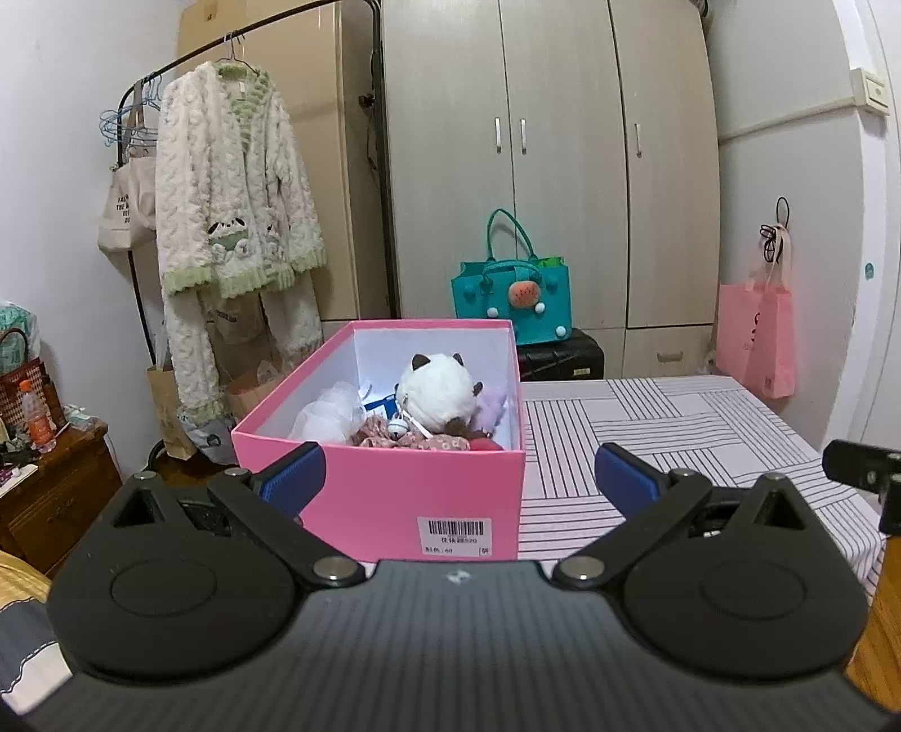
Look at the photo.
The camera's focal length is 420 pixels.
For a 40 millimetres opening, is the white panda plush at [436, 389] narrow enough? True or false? false
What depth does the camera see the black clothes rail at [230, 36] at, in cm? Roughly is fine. 81 centimetres from the camera.
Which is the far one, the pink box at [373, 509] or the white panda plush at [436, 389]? The white panda plush is deeper.
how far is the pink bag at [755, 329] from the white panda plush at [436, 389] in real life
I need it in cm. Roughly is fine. Straight line: 96 centimetres.
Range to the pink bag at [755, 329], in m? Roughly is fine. Its depth is about 0.90 metres.
